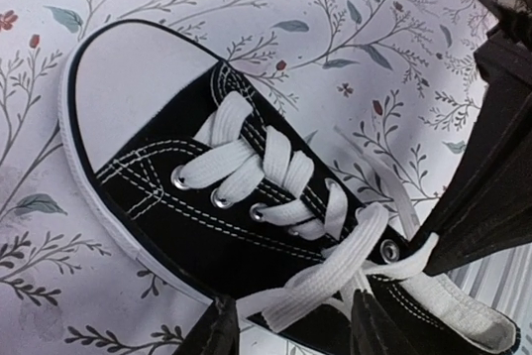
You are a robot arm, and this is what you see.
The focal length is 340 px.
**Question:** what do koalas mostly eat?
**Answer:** koalas mostly eat eucalyptus leaves.

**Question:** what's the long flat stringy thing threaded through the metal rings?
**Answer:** it's a shoelace.

**Question:** How much should the hand move in the plane perpendicular to the gripper's axis to point right at the shoe at <178, 201> in centimeters? Round it. Say it as you would aloud.
**Answer:** four centimetres left, one centimetre up

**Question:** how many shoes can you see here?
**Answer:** just one

**Question:** What's the remaining forward stroke to the shoe at <178, 201> in centimeters? Round it. Say it as you would aloud.
**Answer:** four centimetres

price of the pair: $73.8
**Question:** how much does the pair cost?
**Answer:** $73.8

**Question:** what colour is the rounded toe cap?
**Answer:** the toe cap is white.

